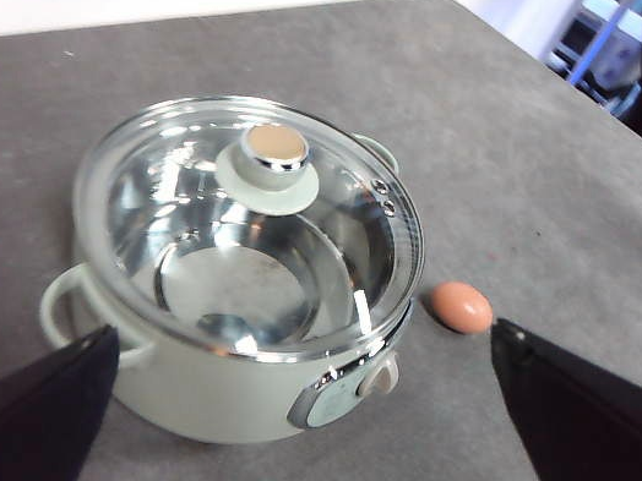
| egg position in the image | column 463, row 306 |
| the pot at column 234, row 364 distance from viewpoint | 31.1cm. |
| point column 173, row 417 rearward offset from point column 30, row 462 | 26.5cm. |
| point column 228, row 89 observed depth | 69.5cm. |
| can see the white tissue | Nope. |
